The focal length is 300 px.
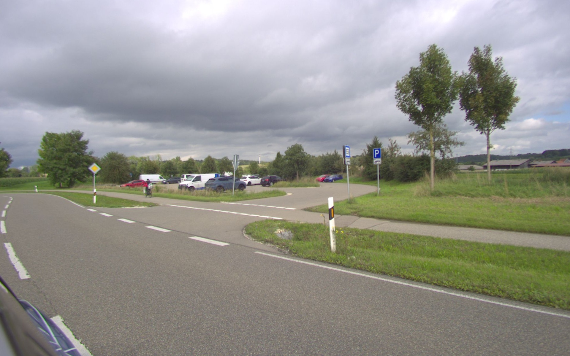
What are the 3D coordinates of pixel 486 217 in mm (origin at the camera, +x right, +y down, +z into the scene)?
(7032, 1360, 10128)

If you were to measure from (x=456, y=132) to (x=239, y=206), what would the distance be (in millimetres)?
18364

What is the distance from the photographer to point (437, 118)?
13.8 m

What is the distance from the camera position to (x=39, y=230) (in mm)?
9687

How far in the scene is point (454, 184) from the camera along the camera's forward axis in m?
18.3

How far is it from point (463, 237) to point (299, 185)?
96.2ft

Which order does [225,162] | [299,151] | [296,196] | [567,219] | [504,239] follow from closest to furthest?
[504,239] < [567,219] < [296,196] < [299,151] < [225,162]

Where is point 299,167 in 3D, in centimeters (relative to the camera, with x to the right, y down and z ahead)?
(250, -119, 3846)

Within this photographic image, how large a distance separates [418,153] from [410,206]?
50.4 ft

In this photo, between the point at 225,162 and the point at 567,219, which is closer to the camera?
the point at 567,219

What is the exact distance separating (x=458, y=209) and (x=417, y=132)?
1511cm

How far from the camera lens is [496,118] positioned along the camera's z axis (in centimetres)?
1625

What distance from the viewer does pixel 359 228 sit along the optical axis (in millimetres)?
9546

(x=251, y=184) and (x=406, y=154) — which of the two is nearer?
(x=406, y=154)

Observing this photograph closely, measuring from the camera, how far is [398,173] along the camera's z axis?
2865cm

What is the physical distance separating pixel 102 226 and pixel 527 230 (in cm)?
1352

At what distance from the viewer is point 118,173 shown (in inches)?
2817

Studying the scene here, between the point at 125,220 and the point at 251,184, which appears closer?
the point at 125,220

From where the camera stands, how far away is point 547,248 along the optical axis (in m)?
6.35

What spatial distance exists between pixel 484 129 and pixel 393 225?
10.6 meters

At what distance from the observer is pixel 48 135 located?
188ft

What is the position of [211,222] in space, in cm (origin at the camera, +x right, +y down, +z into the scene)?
(-261, 166, 1114)

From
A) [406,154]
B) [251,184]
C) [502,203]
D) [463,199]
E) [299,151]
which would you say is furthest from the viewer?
[251,184]
